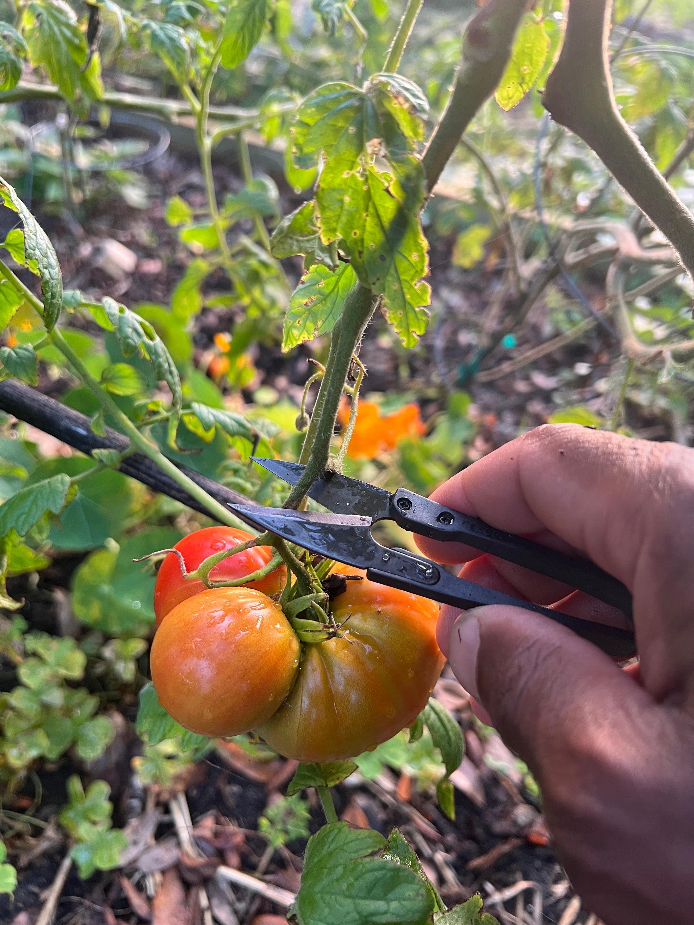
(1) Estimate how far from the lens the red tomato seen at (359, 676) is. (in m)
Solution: Its depth is about 0.187 m.
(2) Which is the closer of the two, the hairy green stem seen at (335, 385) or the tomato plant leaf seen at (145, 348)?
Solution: The hairy green stem, it seems.
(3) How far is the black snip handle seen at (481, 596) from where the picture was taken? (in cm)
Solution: I'd estimate 19.5 cm.
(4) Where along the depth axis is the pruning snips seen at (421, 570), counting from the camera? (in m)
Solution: It's about 0.193 m away.
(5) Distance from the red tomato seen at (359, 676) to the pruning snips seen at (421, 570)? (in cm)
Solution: I'd say 2.9 cm.
